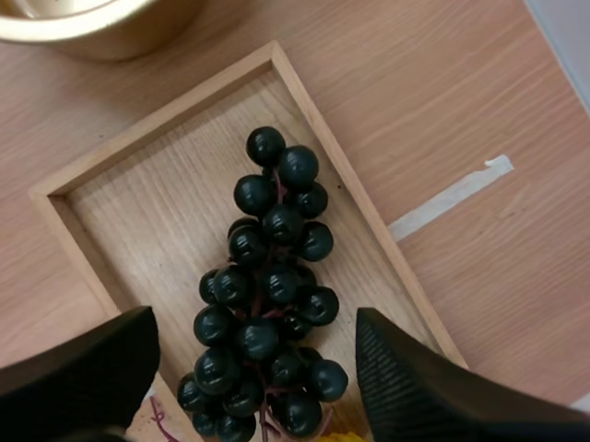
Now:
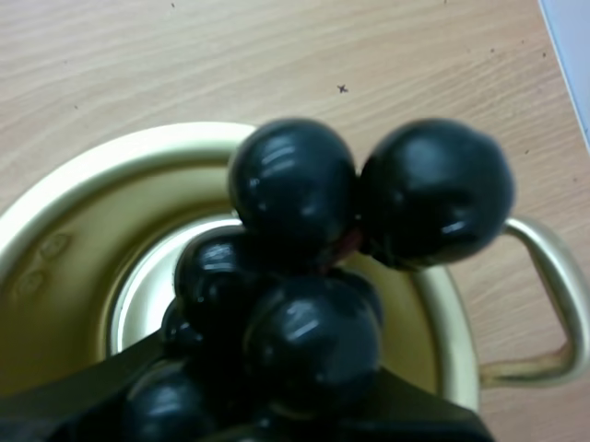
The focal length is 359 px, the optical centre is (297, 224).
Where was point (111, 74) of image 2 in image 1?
out of view
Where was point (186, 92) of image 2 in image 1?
out of view
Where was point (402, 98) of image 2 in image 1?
out of view
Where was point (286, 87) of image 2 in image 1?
out of view
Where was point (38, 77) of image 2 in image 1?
out of view
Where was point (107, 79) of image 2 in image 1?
out of view
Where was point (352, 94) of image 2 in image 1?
out of view
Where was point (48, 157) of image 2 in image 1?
out of view
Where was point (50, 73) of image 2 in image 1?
out of view
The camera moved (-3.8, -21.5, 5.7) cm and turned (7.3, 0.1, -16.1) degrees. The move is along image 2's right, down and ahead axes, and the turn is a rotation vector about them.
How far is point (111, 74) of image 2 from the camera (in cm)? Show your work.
Match in image 1: out of view, so can't triangulate
Depth by eye ≈ 18.5 cm
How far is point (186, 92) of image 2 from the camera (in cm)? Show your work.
Match in image 1: out of view, so can't triangulate
Depth by eye ≈ 18.5 cm
